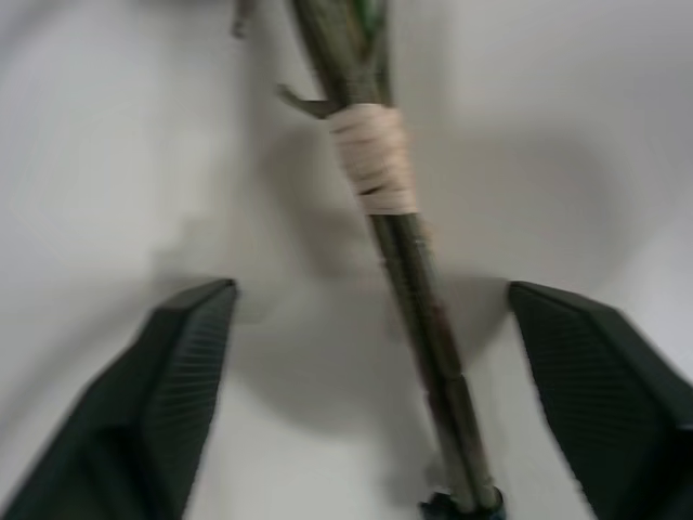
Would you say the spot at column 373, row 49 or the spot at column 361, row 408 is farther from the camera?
spot at column 361, row 408
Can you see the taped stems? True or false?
True
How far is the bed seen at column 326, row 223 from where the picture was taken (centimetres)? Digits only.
No bed in view
